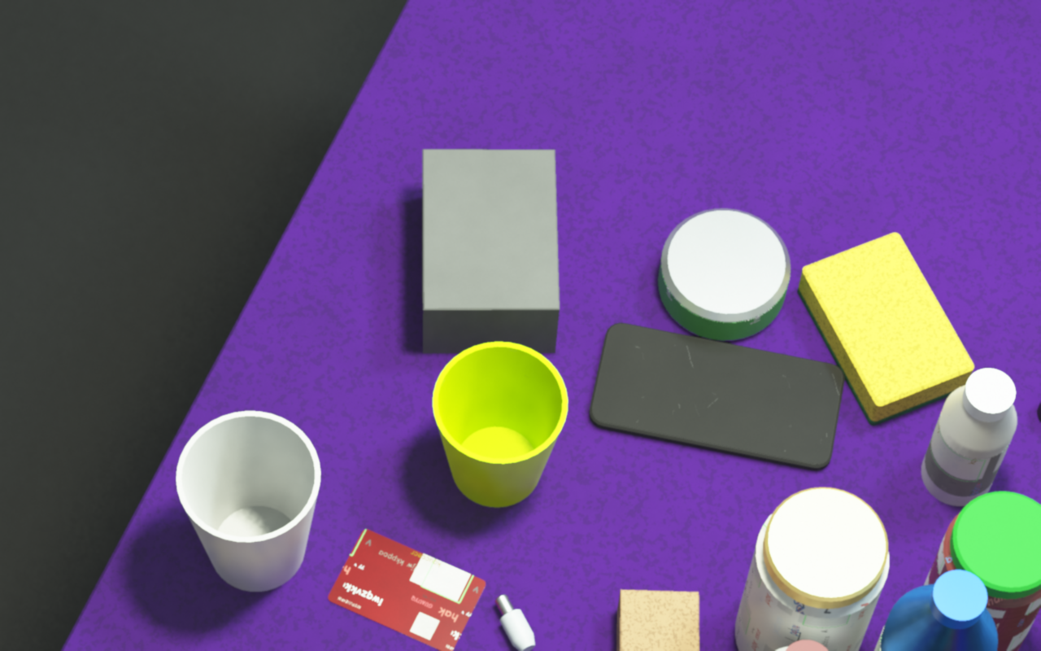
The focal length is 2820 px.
The cup at (250, 496) sits 1.78 m from the camera.
The depth of the can at (724, 274) is 1.84 m.
Relative to the sponge at (884, 329), point (347, 98) is further back by 1.15 m.
distance from the bottle at (970, 439) to point (675, 58) is roughly 0.38 m
The estimated depth of point (535, 184) from the camera is 1.84 m.
The depth of the bottle at (970, 439) is 1.73 m.
Seen from the camera, point (535, 542) lies at a depth of 1.79 m.
The distance between the lens and point (675, 58) is 1.96 m.
